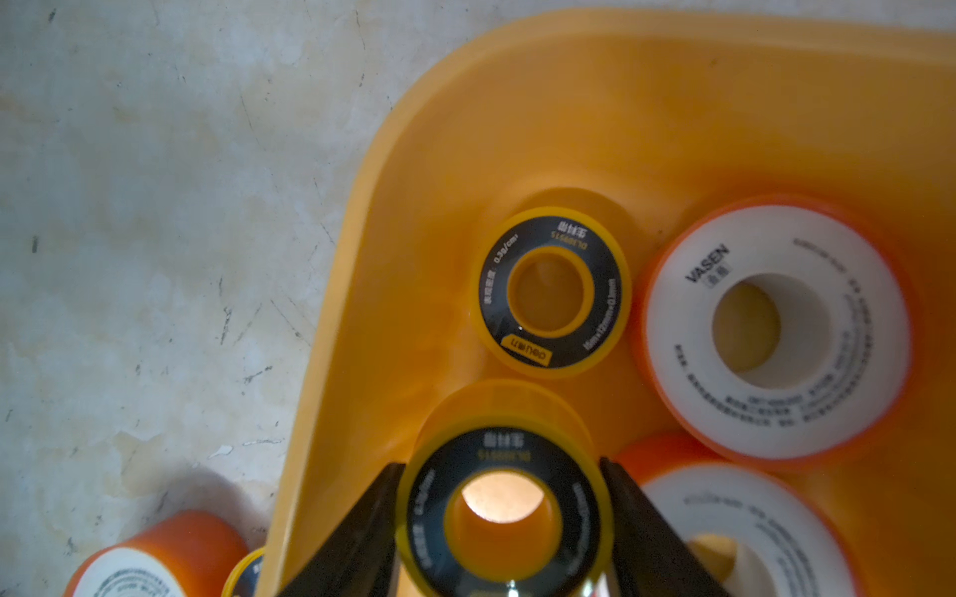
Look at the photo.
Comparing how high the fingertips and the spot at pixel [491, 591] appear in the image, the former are higher.
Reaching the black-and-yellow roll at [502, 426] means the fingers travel 0.003 meters to the right, 0.029 meters up and 0.008 meters back.
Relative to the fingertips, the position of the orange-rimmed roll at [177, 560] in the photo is lower.
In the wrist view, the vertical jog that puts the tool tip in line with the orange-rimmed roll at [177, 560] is 0.050 meters down.
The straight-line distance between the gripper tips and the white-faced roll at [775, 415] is 0.082 meters.
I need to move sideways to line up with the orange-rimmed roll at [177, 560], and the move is 0.116 meters to the left.
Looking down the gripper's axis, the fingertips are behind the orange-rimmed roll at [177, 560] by 0.005 meters.
